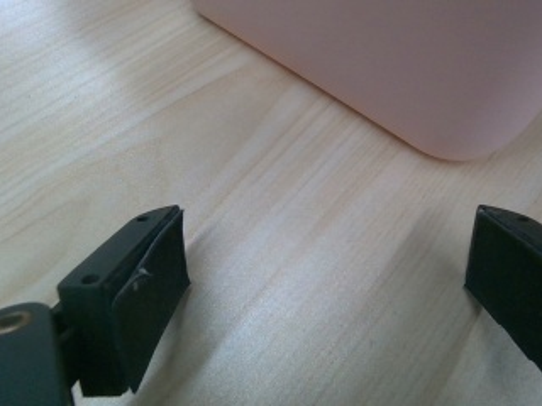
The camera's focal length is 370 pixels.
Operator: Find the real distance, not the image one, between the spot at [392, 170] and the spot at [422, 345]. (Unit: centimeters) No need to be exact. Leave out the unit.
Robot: 7
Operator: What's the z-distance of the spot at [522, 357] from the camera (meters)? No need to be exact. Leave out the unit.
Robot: 0.10
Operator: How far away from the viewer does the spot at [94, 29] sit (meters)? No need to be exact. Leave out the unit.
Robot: 0.19
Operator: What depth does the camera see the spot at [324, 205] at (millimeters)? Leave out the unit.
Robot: 143
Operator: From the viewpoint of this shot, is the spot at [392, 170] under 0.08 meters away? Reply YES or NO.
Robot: NO
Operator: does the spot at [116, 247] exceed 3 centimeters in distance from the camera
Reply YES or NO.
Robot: YES
